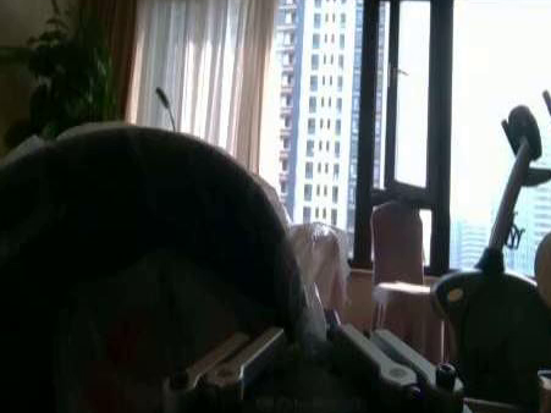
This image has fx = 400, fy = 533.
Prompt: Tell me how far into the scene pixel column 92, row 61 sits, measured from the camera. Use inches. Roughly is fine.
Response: 103

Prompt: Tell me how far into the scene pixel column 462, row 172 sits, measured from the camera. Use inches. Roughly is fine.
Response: 128

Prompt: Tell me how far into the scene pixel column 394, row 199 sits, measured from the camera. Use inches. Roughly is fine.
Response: 125

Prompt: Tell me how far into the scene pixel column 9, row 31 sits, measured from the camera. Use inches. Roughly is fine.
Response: 108

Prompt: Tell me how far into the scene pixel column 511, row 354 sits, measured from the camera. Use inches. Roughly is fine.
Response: 84

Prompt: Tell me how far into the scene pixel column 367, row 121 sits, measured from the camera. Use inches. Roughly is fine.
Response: 131

